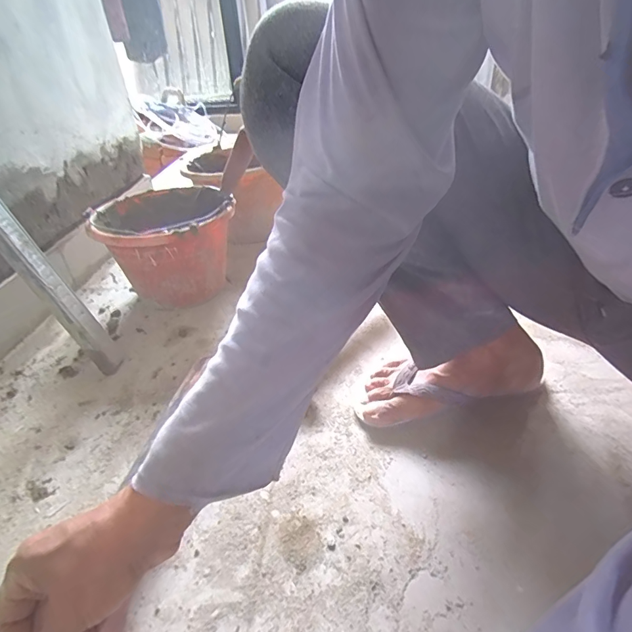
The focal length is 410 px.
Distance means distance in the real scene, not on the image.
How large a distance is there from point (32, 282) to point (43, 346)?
0.650 feet

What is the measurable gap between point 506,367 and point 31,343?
0.712m

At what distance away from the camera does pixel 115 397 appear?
21.94 inches

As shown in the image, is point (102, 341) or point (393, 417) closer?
point (393, 417)

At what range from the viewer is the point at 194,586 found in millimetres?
364

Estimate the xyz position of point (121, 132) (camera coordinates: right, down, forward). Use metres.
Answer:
(-0.461, -0.435, 0.967)

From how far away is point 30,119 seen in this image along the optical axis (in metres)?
0.705

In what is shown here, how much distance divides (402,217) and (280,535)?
1.048 feet

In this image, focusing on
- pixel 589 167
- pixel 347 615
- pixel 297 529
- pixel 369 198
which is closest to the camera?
pixel 589 167

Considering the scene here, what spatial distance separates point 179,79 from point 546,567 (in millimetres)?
2683

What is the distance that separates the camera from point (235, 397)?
0.267m

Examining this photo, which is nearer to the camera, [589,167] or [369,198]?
[589,167]

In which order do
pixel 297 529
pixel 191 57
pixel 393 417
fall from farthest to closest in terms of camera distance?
pixel 191 57 > pixel 393 417 > pixel 297 529

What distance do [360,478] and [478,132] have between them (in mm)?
355

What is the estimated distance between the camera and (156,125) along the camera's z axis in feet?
5.792

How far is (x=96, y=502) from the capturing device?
0.437 m

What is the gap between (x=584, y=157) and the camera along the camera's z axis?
0.617ft

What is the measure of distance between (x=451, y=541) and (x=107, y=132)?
3.346ft

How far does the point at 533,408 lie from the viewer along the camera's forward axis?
51.1 centimetres

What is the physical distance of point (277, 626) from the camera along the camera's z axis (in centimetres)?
33.8

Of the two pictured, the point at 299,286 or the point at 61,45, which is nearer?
the point at 299,286

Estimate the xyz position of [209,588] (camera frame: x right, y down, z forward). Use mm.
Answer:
(-95, 242, 363)

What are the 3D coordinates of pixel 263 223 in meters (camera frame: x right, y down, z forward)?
(-0.123, -0.215, 0.951)
